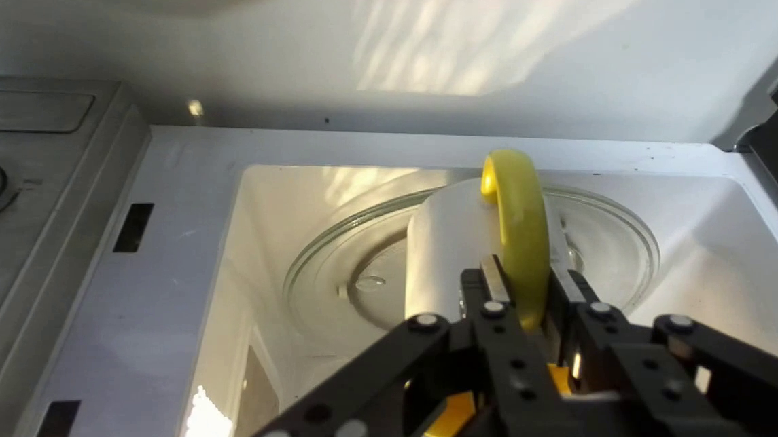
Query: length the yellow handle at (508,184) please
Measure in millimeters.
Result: Looks like 62 mm.
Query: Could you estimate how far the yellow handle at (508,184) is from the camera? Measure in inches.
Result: Approximately 6.4 in.
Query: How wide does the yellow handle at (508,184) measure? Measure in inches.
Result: Close to 0.6 in.
